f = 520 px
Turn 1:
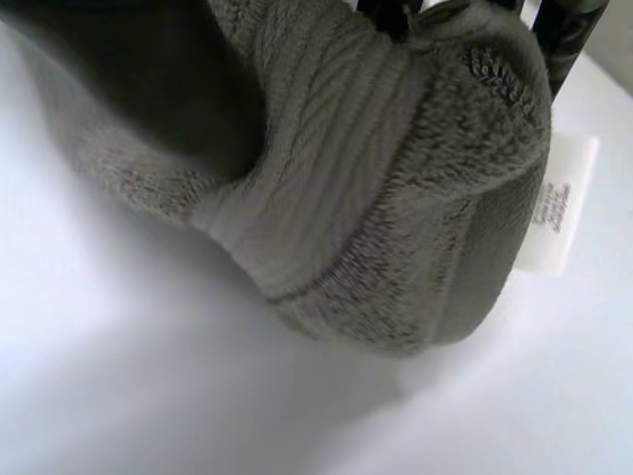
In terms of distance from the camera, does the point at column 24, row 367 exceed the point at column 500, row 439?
nope
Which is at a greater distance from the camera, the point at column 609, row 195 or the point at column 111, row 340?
the point at column 609, row 195
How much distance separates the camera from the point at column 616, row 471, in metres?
0.257 meters
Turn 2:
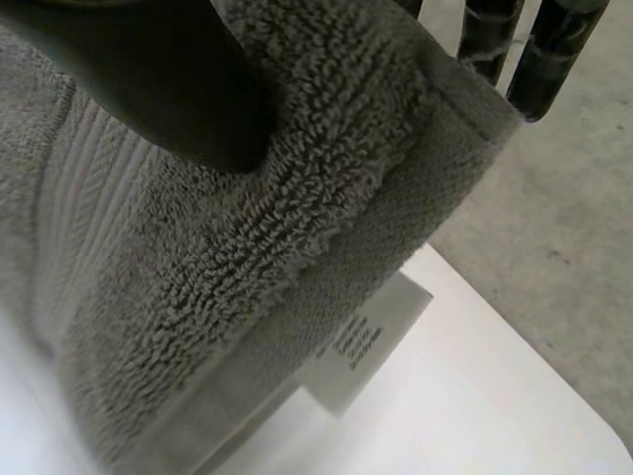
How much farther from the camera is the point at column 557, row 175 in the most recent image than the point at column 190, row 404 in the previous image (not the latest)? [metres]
0.400 meters
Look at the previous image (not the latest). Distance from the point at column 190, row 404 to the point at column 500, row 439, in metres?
0.145 meters
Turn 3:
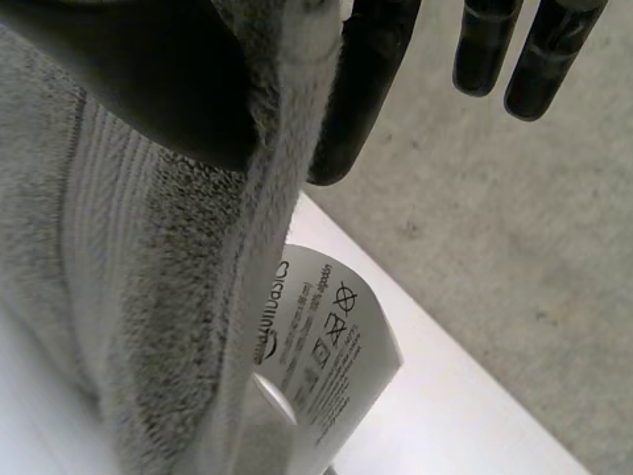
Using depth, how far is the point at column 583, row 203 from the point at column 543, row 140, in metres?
0.091 meters
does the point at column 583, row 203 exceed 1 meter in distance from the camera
nope
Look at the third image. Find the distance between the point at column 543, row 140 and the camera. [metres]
0.640 meters
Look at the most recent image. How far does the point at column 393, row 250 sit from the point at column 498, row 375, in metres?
0.220 meters
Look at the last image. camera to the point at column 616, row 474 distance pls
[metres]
0.622 meters
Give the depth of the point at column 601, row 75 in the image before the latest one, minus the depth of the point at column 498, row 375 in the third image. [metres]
-0.117 meters
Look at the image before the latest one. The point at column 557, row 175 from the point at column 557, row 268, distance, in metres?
0.116 meters
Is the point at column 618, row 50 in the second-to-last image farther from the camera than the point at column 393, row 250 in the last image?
nope
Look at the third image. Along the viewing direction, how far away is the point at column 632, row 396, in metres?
0.608 meters
